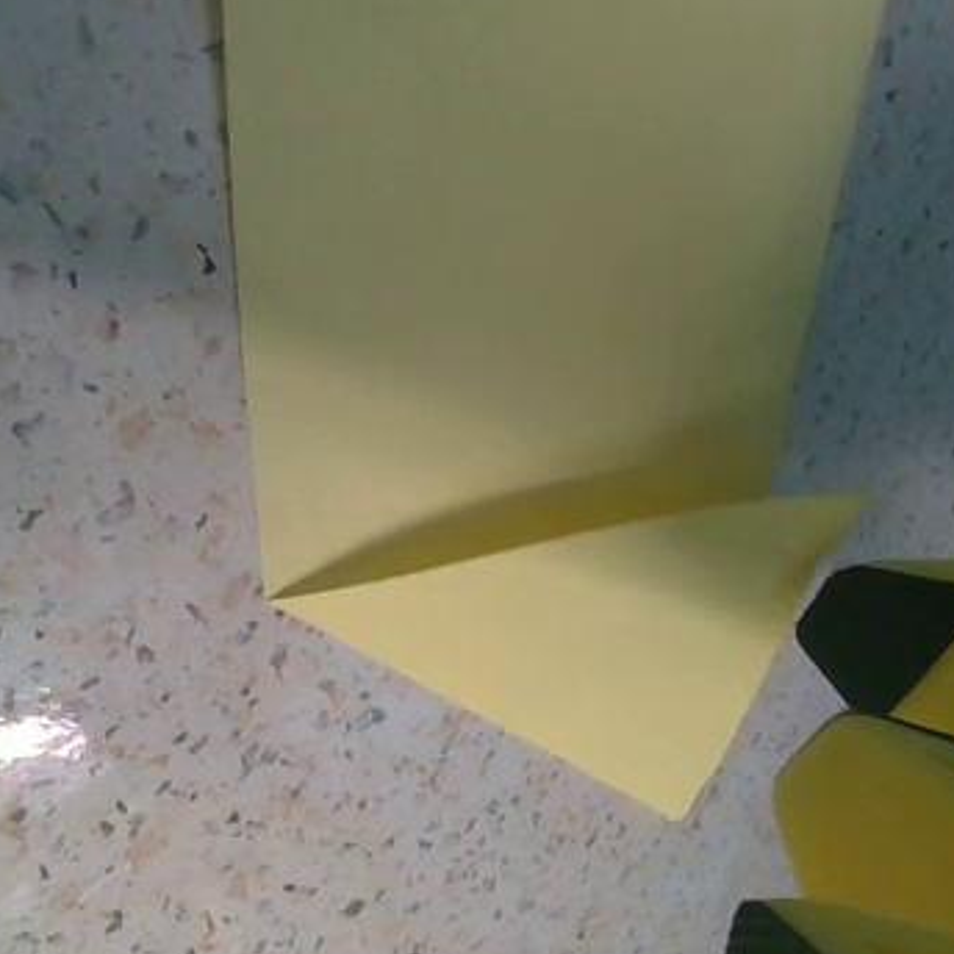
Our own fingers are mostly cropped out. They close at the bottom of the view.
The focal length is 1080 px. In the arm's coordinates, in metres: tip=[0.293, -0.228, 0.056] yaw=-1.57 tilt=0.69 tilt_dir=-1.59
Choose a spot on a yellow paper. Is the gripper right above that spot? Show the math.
Yellow paper: pixel (539, 126)
Going straight down, the gripper lands at: (92, 707)
Gap right in the picture ≈ 0.067 m
Gap up in the picture ≈ 0.059 m
Picture right, in the arm's axes = (cos(yaw), sin(yaw)) = (cos(-1.57), sin(-1.57)) = (0.001, -1.000)
Picture up, in the arm's axes = (-sin(yaw), cos(yaw)) = (1.000, 0.001)
Move = gap right · picture right + gap up · picture up = 0.067 · (0.001, -1.000) + 0.059 · (1.000, 0.001) = (0.059, -0.067) m
New position = tip + move = (0.293, -0.228) + (0.059, -0.067) = (0.352, -0.295) m
Length of the move = √(0.059² + (-0.067)²) = 0.089 m
Lined up (within 0.02 m)? 0.089 ≥ 0.02, so no
